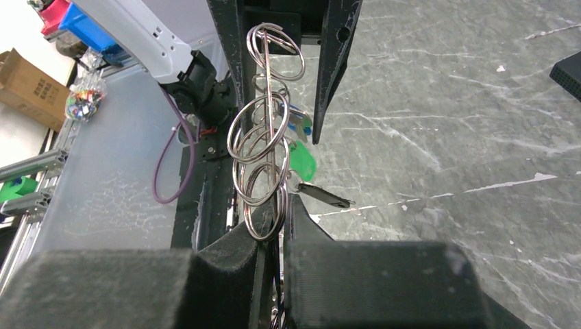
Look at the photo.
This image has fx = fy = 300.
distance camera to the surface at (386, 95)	49.1cm.
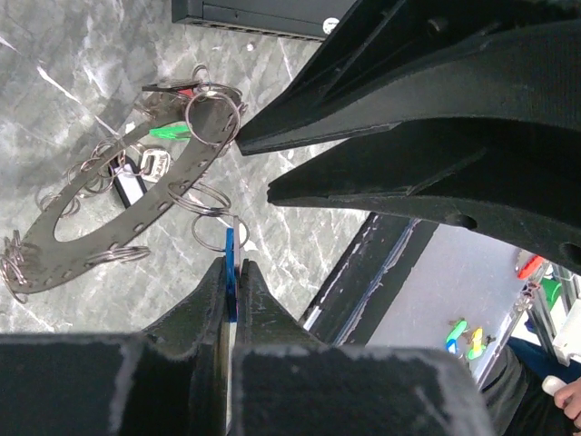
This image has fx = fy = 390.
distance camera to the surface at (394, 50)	13.5cm.
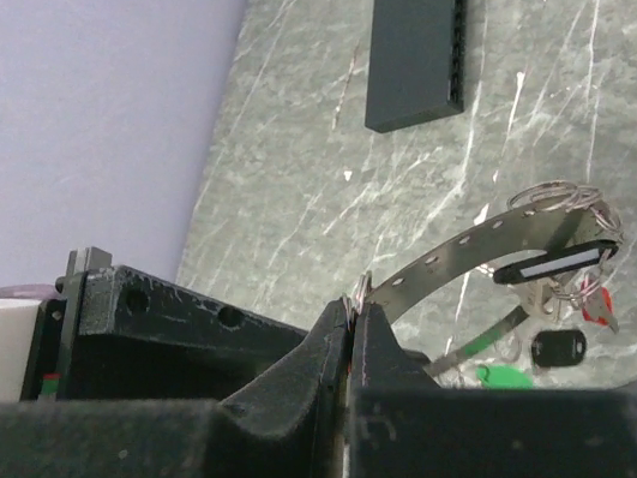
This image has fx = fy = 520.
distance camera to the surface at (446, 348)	42.7cm.
